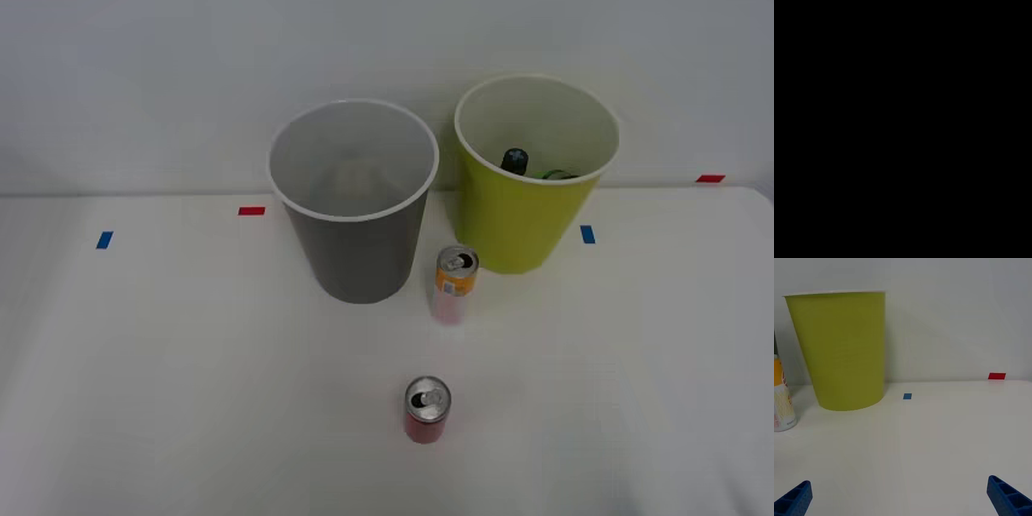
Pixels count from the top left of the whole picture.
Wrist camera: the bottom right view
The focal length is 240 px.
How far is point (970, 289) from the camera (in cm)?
54.9
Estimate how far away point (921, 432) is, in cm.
42.0
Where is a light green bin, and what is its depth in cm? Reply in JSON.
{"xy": [843, 350], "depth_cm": 44.6}
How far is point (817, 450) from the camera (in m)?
0.385
